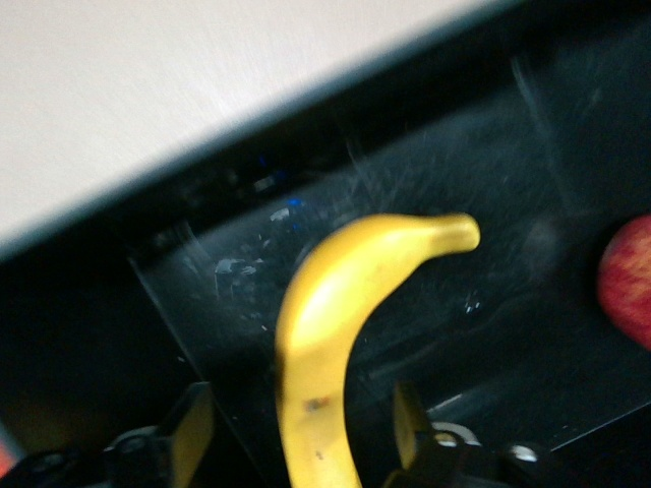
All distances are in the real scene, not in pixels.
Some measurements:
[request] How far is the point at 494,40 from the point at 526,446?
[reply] 14 centimeters
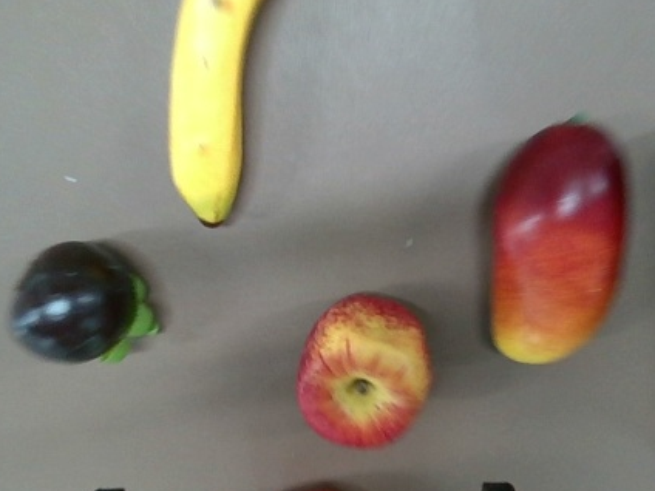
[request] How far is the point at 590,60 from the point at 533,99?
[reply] 3 centimeters
